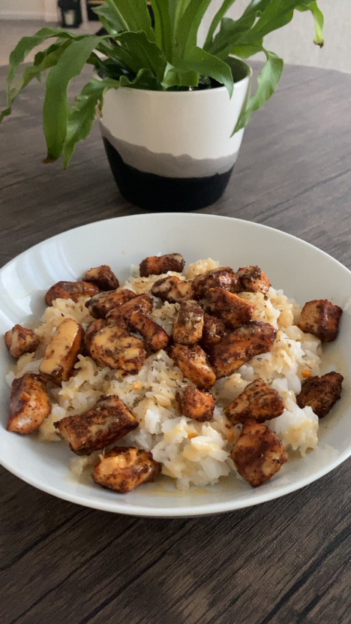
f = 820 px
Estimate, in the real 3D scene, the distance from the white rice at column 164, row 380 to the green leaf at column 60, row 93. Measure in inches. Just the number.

9.4

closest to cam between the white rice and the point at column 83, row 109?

white rice

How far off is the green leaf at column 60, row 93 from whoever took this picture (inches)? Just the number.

24.6

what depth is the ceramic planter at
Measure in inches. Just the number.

27.2

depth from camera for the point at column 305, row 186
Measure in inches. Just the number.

31.3

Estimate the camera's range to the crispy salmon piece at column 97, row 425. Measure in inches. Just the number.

20.2

